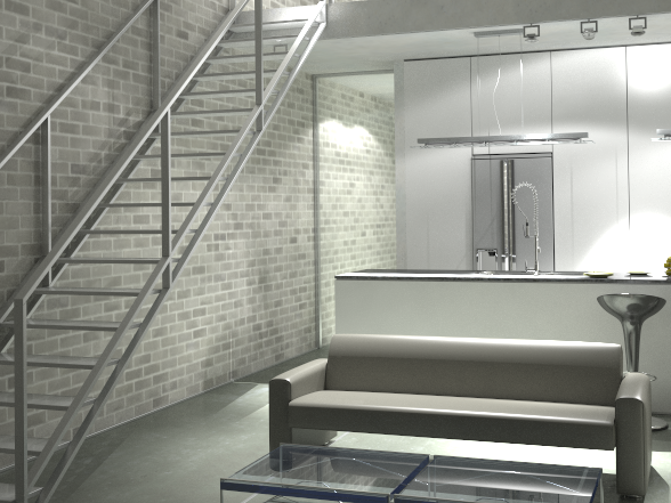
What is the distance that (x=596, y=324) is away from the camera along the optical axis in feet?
25.1

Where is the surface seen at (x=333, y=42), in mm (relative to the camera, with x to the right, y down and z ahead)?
(-15, -1854, 8895)

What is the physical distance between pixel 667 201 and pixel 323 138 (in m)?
3.64

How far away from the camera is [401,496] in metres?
4.51

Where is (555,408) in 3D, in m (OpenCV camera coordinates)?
(1.20, 0.85, 5.65)

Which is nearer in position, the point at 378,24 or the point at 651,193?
the point at 378,24

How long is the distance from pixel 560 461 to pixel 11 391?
3311mm

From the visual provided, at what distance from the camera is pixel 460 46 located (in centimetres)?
922

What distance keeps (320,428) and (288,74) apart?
10.5ft

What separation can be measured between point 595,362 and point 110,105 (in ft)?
12.1

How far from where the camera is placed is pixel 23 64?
610 cm

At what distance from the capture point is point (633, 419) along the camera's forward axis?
5.33m

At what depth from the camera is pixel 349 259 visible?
431 inches

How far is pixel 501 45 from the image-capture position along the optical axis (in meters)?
9.20

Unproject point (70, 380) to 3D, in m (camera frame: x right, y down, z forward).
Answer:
(-1.74, 0.85, 6.64)

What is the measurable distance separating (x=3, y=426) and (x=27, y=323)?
675mm

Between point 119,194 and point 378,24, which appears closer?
point 119,194

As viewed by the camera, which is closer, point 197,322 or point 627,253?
point 197,322

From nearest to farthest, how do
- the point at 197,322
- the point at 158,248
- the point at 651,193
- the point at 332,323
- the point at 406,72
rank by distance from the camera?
the point at 158,248, the point at 197,322, the point at 651,193, the point at 406,72, the point at 332,323

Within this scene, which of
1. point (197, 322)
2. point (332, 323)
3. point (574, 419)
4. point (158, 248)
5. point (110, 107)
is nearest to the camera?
point (574, 419)

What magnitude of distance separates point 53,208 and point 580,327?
3.94 m

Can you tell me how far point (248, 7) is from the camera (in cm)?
933

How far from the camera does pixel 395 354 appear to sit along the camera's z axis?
6.40 m
